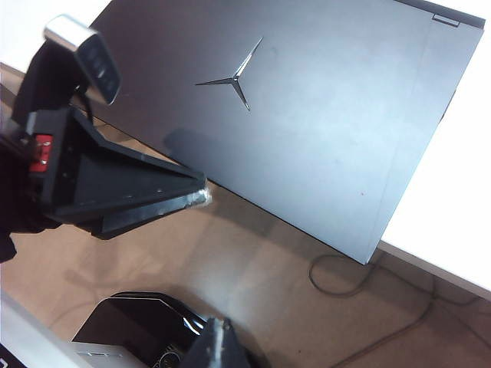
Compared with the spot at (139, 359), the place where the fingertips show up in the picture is higher.
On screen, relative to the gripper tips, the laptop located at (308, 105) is higher.
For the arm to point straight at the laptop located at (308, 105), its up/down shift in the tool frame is 0.9 in down.
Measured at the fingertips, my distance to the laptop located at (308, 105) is 10.0 in.
